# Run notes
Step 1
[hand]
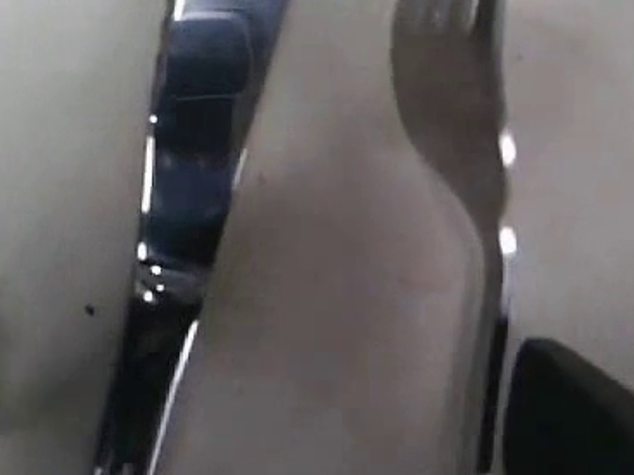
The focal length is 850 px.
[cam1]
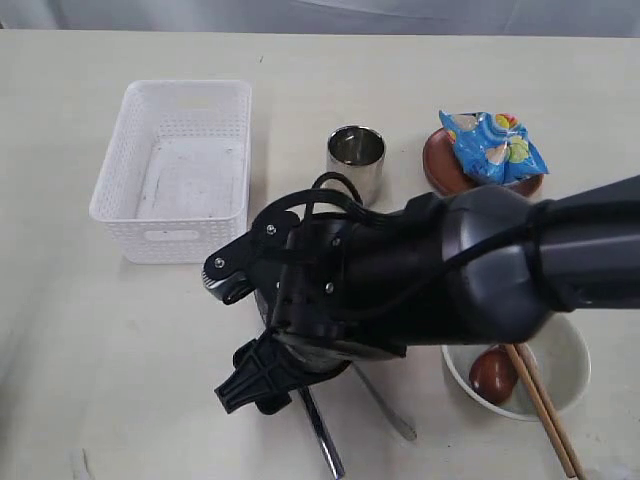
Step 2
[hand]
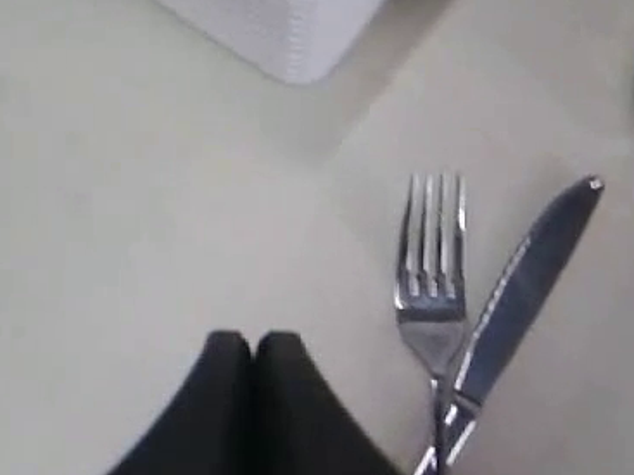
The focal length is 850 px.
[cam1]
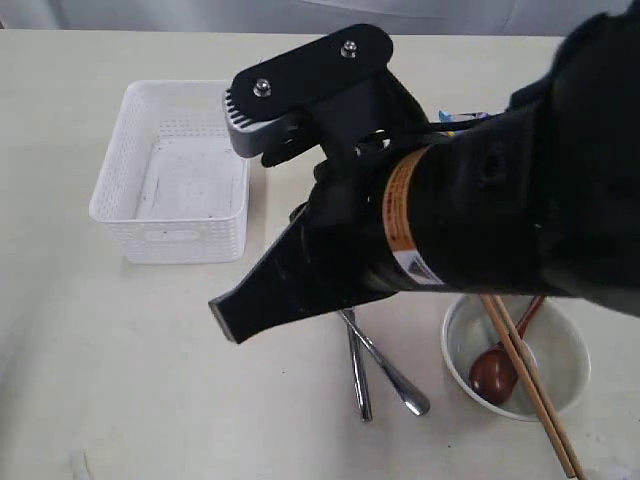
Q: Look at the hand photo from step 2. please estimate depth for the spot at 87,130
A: about 33.9 cm
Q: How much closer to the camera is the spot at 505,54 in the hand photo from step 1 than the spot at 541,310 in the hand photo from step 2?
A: 20.0 cm
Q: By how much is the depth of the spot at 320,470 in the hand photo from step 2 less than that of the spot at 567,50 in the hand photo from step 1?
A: 5.3 cm
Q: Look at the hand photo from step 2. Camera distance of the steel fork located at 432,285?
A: about 33.3 cm
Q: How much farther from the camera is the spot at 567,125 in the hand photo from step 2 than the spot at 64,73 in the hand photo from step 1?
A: 22.9 cm
